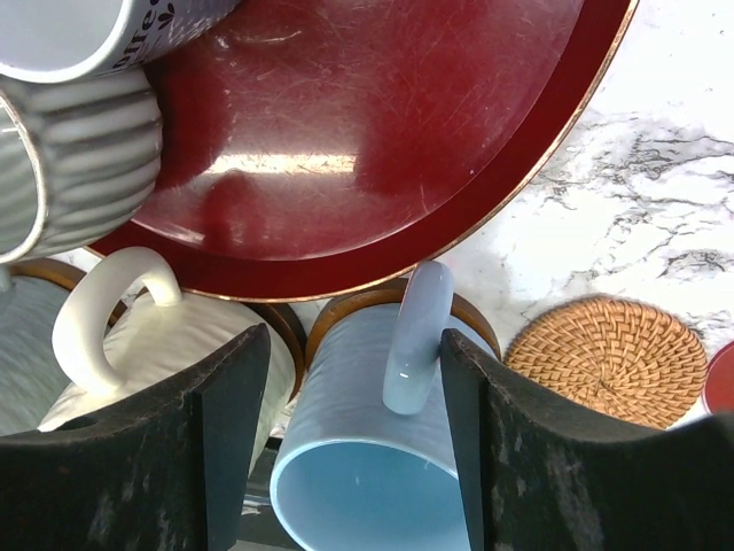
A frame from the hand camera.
How much is the distance from the spot at pixel column 384, row 165 to the spot at pixel column 345, row 510? I need it in centimeters. Digits only.
16.4
How much is the distance from the spot at pixel column 327, row 359 to the spot at pixel column 288, row 443? I need it in centimeters. Digits only.
4.3
How much is the distance from the spot at pixel column 287, row 419 to the spot at pixel column 169, row 141? I need it in centimeters. Digits only.
18.8
Quick one: depth of the spot at pixel column 345, row 510? I need it in centimeters. Digits only.
21.6
The spot at pixel column 332, row 371 is how far from the camera? I need it in centimeters. Digits only.
19.6
Where along the depth axis is the spot at pixel column 384, row 165, counting from the camera? I need it in centimeters. Digits only.
20.0
Which is farther from the spot the photo was taken from, the spot at pixel column 169, row 141 or the spot at pixel column 287, row 419?
spot at pixel column 287, row 419
